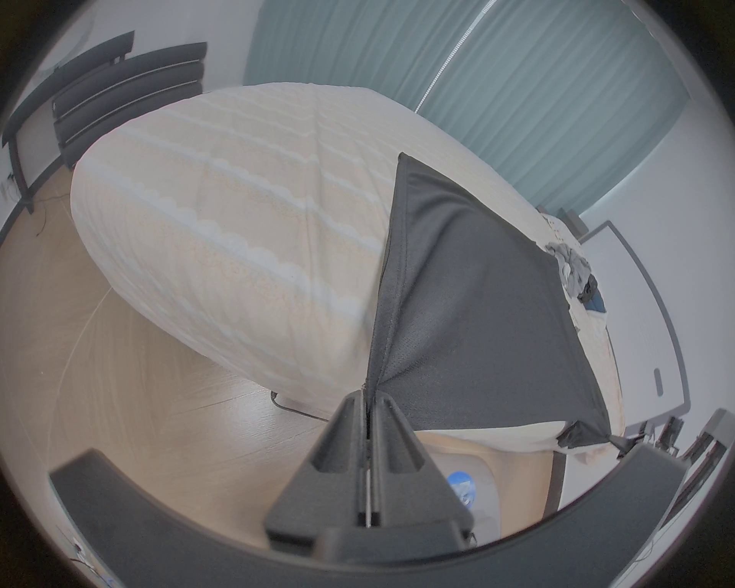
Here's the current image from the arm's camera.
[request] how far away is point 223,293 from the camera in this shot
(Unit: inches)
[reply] 5.2 in.
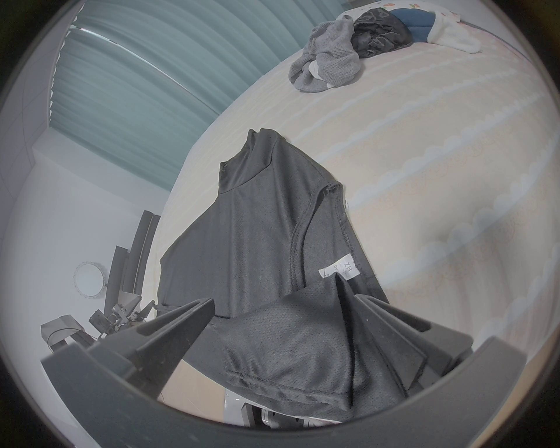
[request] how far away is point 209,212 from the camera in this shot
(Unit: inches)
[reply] 12.5 in.
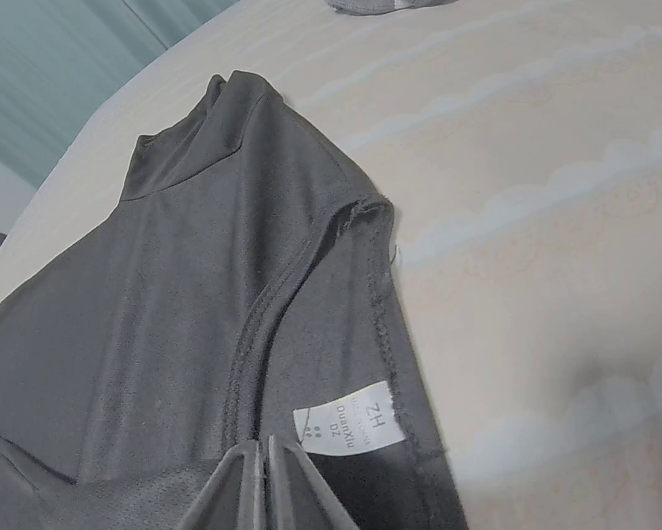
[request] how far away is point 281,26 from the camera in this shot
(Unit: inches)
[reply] 14.9 in.
